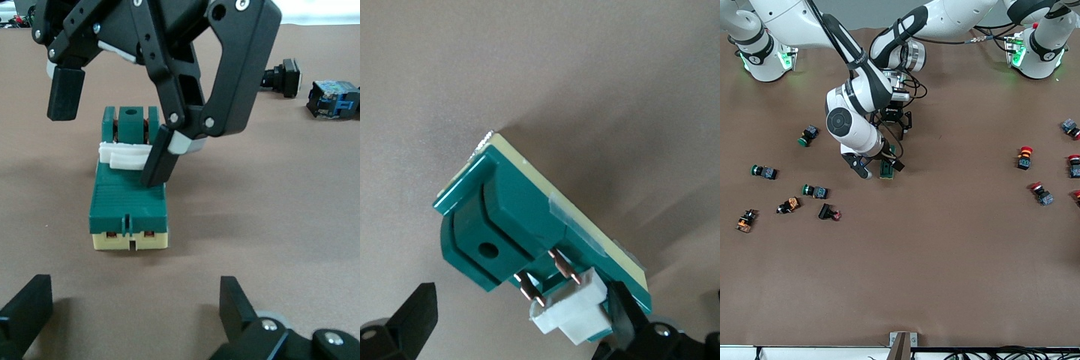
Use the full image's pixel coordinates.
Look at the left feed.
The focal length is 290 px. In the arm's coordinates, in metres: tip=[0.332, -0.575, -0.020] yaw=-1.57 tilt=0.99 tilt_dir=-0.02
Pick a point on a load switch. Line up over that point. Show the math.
Load switch: pixel (130, 201)
Where the gripper would land: (134, 293)
Offset right in the image ≈ -0.002 m
Offset up in the image ≈ 0.034 m
Image right, in the arm's axes = (cos(yaw), sin(yaw)) = (cos(-1.57), sin(-1.57)) = (0.001, -1.000)
Image up, in the arm's axes = (-sin(yaw), cos(yaw)) = (1.000, 0.001)
Move = offset right * image right + offset up * image up = -0.002 * (0.001, -1.000) + 0.034 * (1.000, 0.001) = (0.034, 0.002) m
Goal = tip + move = (0.332, -0.575) + (0.034, 0.002) = (0.366, -0.573) m
Length of the move = sqrt(0.034^2 + 0.002^2) = 0.034 m
Lined up before moving (within 0.02 m)? 0.034 >= 0.02, so no
